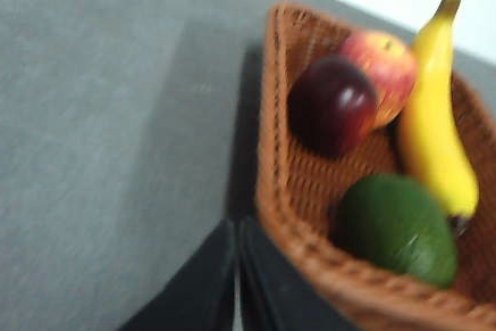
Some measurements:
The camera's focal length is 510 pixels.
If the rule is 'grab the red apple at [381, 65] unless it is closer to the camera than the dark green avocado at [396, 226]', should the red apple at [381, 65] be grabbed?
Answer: yes
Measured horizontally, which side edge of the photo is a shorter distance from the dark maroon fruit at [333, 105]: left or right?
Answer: right
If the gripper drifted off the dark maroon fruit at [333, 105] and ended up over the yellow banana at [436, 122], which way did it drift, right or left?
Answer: right
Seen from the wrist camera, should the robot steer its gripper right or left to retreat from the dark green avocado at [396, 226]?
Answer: left
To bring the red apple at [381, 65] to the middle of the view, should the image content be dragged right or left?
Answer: left
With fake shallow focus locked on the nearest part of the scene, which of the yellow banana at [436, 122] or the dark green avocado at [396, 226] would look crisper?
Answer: the dark green avocado
